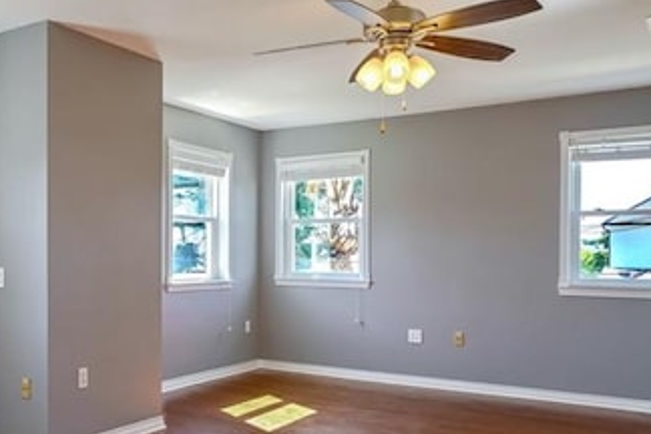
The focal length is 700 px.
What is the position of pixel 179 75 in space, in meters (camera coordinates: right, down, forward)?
(-1.05, -1.01, 4.99)

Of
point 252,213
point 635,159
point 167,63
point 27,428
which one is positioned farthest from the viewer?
point 252,213

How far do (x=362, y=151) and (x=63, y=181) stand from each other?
11.5 feet

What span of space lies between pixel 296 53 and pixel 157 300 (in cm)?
184

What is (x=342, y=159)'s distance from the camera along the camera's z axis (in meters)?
6.90

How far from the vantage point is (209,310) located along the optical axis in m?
6.34

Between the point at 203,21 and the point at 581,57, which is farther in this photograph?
the point at 581,57

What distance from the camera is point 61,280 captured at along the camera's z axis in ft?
12.5

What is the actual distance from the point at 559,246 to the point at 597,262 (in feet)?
0.99

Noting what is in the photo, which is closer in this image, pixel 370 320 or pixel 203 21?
pixel 203 21

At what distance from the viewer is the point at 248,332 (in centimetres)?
695

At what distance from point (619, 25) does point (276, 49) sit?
1925mm

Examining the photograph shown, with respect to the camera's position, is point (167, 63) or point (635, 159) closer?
point (167, 63)

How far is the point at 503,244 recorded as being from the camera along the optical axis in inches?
245

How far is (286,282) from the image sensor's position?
278 inches

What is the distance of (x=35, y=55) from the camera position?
3817 millimetres

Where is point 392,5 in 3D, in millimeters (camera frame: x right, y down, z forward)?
(286, -954, 3333)

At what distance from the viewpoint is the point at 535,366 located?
6.05m

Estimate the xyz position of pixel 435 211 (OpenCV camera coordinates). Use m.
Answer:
(0.95, -0.03, 6.49)

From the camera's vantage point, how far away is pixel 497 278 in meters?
6.22

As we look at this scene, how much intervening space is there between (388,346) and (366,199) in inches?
54.7

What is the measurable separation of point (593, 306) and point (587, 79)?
176cm

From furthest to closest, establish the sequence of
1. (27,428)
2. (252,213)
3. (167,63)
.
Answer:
(252,213) > (167,63) > (27,428)
